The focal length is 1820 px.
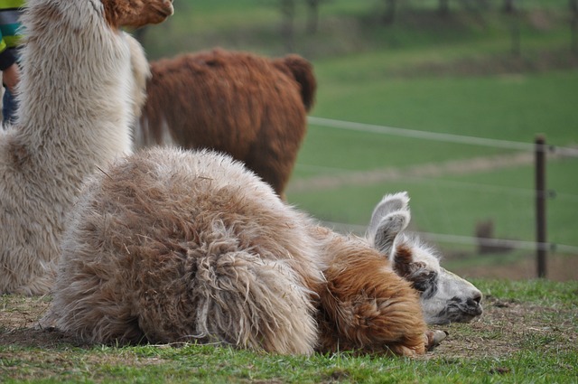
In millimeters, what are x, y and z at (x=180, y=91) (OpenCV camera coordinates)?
(-1010, -930, 16906)

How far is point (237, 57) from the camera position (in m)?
17.6

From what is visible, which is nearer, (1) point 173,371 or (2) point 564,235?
(1) point 173,371

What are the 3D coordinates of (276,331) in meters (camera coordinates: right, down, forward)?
(-0.05, 0.54, 7.11)

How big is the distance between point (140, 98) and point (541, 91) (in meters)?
60.9

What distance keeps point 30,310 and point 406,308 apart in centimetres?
285

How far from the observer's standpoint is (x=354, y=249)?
25.8 ft

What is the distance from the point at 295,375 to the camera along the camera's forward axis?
6.34 meters

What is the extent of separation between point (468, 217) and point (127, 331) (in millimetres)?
34578

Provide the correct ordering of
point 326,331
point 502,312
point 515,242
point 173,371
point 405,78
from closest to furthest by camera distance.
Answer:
point 173,371 → point 326,331 → point 502,312 → point 515,242 → point 405,78

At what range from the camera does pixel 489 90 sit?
74.7m

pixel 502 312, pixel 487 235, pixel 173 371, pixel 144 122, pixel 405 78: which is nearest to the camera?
pixel 173 371

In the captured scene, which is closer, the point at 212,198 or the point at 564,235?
the point at 212,198

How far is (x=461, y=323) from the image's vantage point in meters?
9.48

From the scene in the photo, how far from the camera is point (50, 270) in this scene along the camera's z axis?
10570mm

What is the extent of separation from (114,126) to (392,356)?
4133mm

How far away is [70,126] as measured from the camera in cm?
1092

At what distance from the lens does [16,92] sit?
37.2 feet

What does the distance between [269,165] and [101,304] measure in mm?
10357

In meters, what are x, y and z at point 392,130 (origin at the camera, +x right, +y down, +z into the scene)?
(1.17, -0.69, 20.59)

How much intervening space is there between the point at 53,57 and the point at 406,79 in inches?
2652

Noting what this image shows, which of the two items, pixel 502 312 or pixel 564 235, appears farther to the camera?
pixel 564 235

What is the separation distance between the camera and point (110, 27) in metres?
11.3
